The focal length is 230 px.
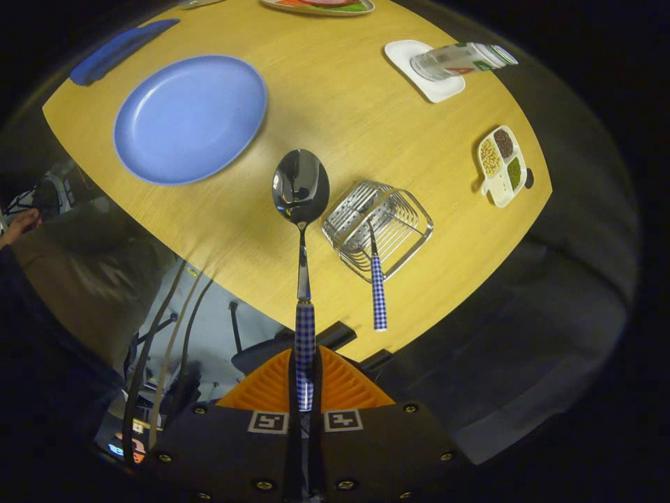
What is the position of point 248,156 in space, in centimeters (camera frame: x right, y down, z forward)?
(-10.1, -13.6, 24.3)

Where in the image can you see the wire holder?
[377, 227]

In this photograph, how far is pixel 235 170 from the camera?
9.70 inches

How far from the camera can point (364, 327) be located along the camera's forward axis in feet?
1.42

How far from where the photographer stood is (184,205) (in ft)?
0.81

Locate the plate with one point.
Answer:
(190, 119)

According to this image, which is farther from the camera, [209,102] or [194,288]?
[194,288]

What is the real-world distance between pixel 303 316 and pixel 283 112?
265mm

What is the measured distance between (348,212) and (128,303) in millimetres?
414

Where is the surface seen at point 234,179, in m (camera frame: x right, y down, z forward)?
(-0.121, -0.105, 0.252)

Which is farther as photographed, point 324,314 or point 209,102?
point 324,314

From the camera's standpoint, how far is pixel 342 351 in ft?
1.50

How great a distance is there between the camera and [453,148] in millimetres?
302

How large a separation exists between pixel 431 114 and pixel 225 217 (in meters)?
0.35

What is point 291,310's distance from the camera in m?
0.36

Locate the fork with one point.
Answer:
[377,283]

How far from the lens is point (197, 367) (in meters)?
1.20

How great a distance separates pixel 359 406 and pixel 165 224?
0.32 meters

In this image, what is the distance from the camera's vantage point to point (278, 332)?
4.053 feet

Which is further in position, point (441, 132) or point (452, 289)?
point (452, 289)
